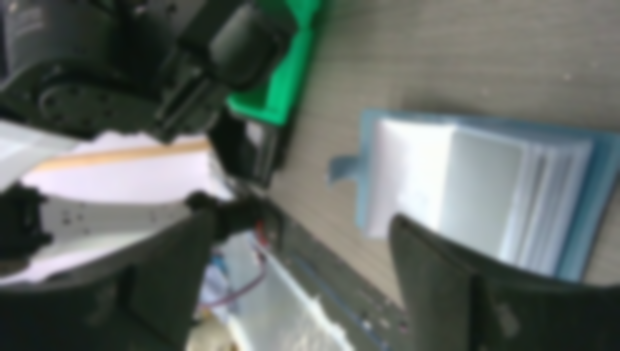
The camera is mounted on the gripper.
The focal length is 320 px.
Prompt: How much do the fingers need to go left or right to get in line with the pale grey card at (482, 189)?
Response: Right 0.109 metres.

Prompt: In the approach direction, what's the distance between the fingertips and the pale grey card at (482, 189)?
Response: 0.034 metres.

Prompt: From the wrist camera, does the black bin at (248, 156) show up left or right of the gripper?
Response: Left.

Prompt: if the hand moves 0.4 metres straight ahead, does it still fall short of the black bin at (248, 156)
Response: No.

